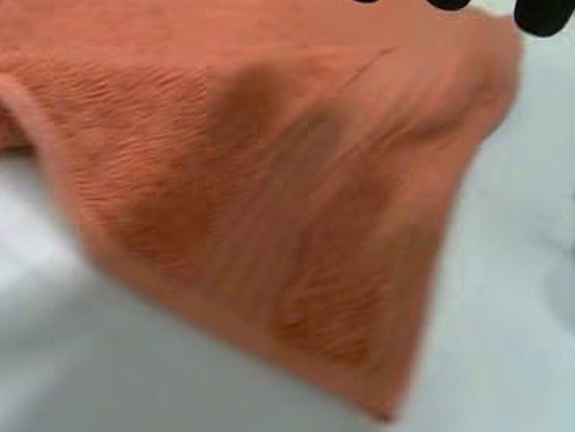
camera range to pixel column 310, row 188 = 21.5 cm.
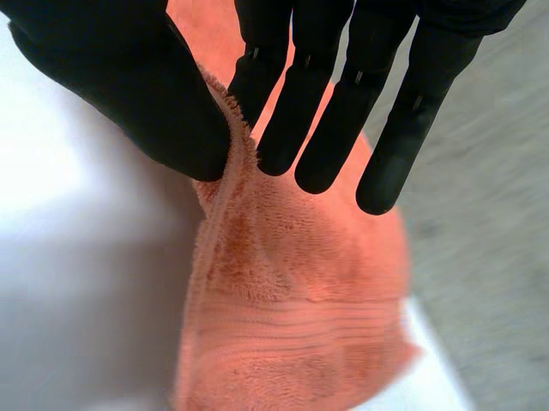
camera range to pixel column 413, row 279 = 51.4 cm.
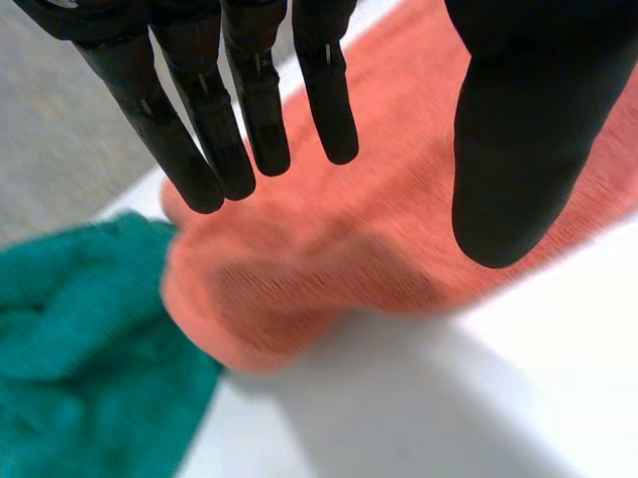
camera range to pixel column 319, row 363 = 19.7 cm.
